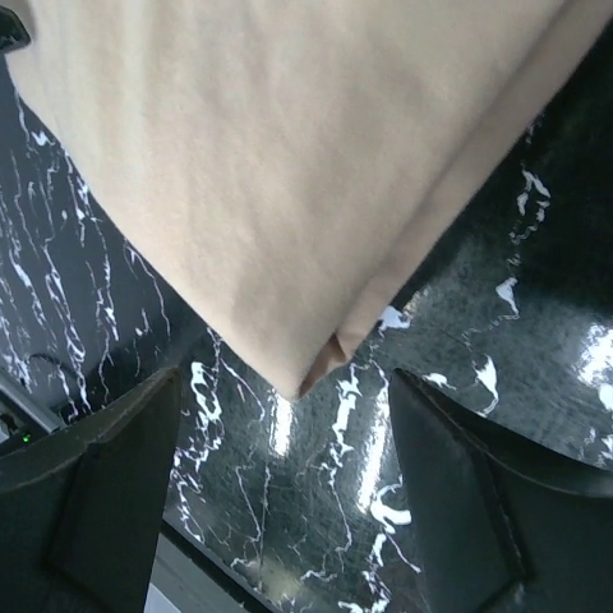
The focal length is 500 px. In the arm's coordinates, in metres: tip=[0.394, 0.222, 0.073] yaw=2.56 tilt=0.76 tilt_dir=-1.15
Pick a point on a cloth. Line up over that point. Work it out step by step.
Cloth: pixel (280, 150)
Where the gripper would land: (352, 327)
Gap right in the picture: about -0.025 m
Gap up in the picture: about 0.059 m
Picture right, in the arm's axes = (cos(yaw), sin(yaw)) = (cos(2.56), sin(2.56)) = (-0.836, 0.549)
Picture up, in the arm's axes = (-sin(yaw), cos(yaw)) = (-0.549, -0.836)
Move = gap right * picture right + gap up * picture up = -0.025 * (-0.836, 0.549) + 0.059 * (-0.549, -0.836) = (-0.011, -0.063) m
Target = tip + move = (0.394, 0.222) + (-0.011, -0.063) = (0.383, 0.159) m
Distance to move = sqrt((-0.011)^2 + (-0.063)^2) = 0.064 m
Lined up before moving (within 0.02 m)? 0.064 >= 0.02, so no
